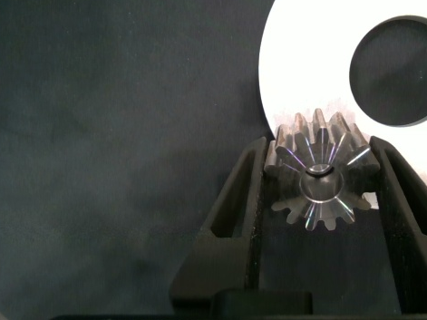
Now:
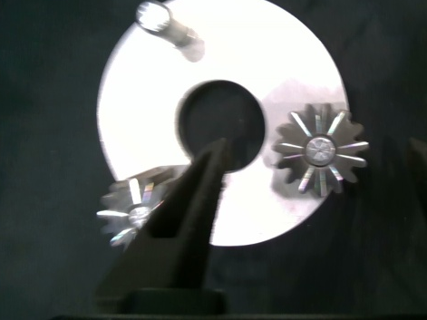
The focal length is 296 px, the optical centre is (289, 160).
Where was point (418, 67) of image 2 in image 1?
out of view
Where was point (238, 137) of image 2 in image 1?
[407, 93]
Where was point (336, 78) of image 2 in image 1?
out of view
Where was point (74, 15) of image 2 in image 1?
out of view
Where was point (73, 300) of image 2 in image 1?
[154, 230]
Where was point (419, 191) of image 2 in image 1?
on the gripper
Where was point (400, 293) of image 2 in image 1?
out of view
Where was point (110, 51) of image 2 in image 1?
out of view
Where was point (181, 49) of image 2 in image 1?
out of view
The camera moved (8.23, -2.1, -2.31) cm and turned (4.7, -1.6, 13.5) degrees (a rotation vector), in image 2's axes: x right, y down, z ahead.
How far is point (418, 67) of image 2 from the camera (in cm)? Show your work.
In image 1: out of view, so can't triangulate
Depth ≈ 15.6 cm
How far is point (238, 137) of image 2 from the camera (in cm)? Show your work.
In image 1: (407, 93)
Lens distortion: small
Without the rotation = (407, 93) rotated by (-4.7, 1.6, -13.5) degrees = (398, 91)
Parallax in x = 398 - 238 = 160 px
Pixels from centre = 398 - 289 = 109 px
Depth = (focal length * move right - pixels from centre * move ahead) / parallax = (296 * 8.23 - 109 * (-2.31)) / 160 = (2436.08 - (-251.79)) / 160 = 2687.87 / 160 = 16.8 cm
